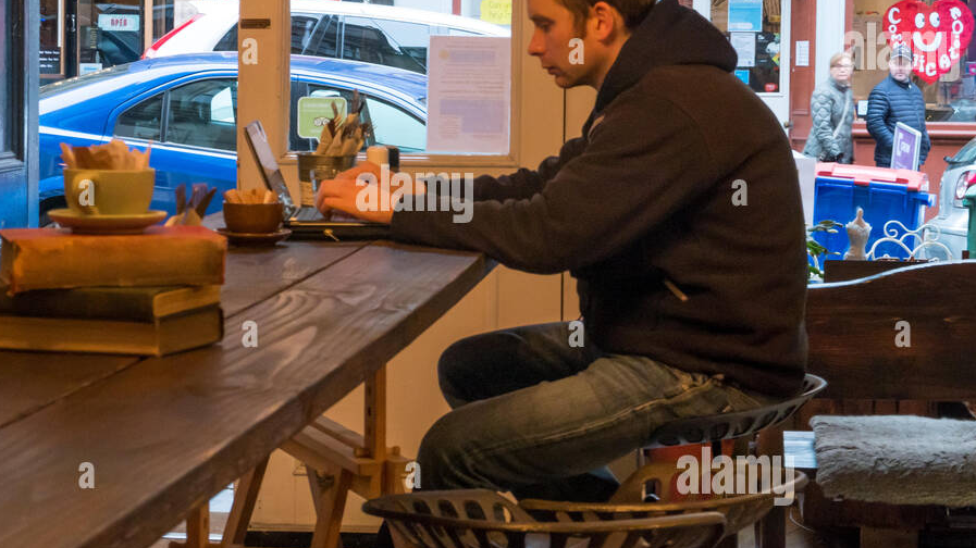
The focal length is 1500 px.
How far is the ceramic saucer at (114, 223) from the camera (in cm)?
174.3
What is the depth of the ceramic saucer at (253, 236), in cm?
268.6
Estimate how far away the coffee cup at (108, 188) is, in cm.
176.8
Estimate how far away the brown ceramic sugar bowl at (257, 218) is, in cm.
268.9
